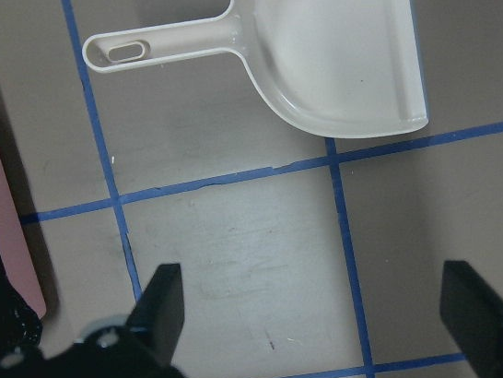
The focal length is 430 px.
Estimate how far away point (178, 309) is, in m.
0.133
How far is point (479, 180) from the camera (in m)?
0.431
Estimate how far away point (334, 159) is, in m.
0.441
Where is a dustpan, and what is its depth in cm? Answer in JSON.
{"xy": [337, 48], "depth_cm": 41.7}
